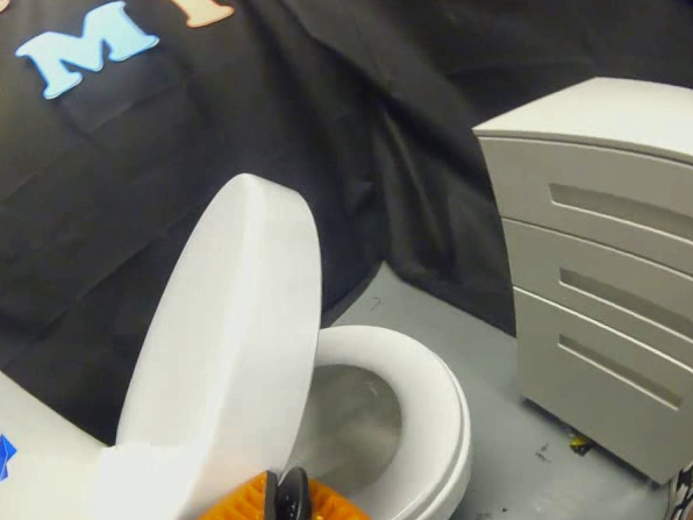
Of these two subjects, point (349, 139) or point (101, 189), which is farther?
point (349, 139)

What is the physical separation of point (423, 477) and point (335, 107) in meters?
1.178

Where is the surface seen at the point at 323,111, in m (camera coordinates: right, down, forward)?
(-0.056, -0.570, 1.152)

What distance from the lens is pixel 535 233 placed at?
41.5 centimetres

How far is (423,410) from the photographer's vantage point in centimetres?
32.7

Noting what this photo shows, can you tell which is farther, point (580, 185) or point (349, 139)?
point (349, 139)

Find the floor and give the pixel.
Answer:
(536, 493)

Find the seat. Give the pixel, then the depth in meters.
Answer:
(438, 422), 0.307 meters

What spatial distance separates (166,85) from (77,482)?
1114 mm

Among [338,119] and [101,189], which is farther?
[338,119]

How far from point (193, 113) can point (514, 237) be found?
94.4 centimetres

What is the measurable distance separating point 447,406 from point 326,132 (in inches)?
43.76

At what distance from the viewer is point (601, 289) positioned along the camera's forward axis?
0.360 m

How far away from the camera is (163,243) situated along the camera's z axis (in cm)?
97.9

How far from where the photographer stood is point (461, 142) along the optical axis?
0.915m

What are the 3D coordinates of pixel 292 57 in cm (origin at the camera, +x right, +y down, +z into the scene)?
(-13.9, -76.0, 103.2)

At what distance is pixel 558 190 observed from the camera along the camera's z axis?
0.346 meters

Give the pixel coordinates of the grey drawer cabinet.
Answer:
(641, 284)

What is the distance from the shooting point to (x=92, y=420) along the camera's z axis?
0.903 meters

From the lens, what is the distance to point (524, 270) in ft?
1.547
